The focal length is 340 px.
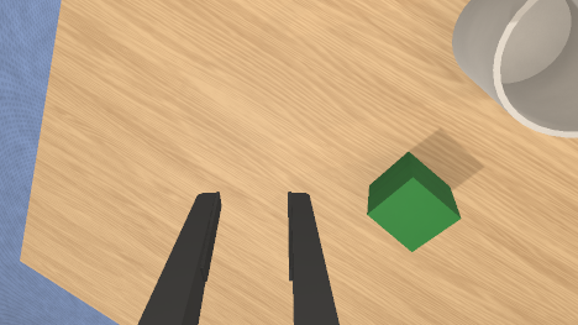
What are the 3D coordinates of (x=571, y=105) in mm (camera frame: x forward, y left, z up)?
(193, -160, 33)

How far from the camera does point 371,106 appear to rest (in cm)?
29.5

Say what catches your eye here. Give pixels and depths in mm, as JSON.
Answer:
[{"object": "block", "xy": [411, 203], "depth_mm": 270}, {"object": "mug", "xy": [577, 38], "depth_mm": 225}]

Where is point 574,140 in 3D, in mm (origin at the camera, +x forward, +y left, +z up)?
(268, -223, 18)

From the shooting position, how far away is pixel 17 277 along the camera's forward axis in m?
1.883

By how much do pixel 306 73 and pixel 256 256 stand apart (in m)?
0.224

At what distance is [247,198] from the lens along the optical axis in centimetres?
37.2

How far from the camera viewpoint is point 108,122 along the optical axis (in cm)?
37.5

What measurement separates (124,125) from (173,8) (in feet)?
0.474

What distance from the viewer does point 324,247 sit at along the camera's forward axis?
37.4 cm

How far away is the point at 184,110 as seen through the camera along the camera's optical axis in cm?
34.4

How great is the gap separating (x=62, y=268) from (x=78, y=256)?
5.1cm

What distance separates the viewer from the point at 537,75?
247 mm

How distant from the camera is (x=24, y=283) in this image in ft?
6.212
